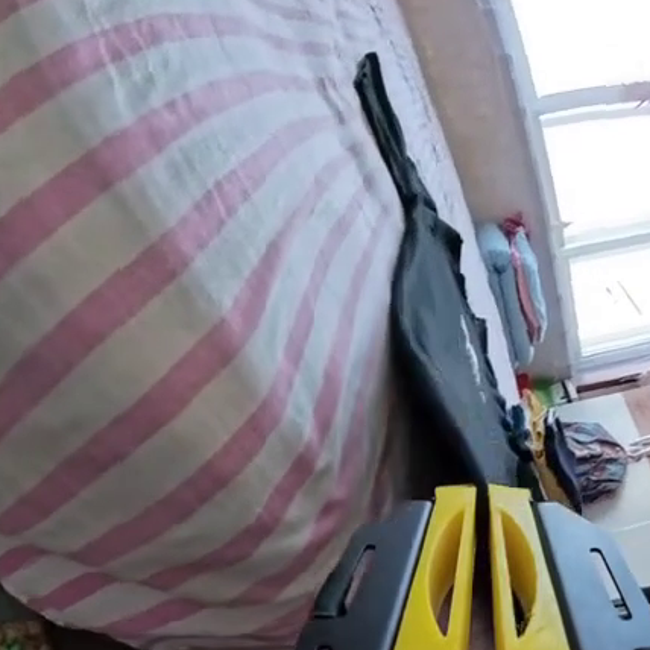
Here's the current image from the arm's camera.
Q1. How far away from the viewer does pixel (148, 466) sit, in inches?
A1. 6.2 inches.

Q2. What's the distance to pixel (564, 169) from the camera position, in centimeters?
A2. 218.2 centimeters.

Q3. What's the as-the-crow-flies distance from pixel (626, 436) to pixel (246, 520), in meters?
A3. 2.490 meters.

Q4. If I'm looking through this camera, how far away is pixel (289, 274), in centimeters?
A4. 21.7 centimeters.

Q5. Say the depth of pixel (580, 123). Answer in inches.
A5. 80.0 inches.

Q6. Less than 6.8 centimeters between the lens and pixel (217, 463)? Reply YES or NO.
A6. NO.

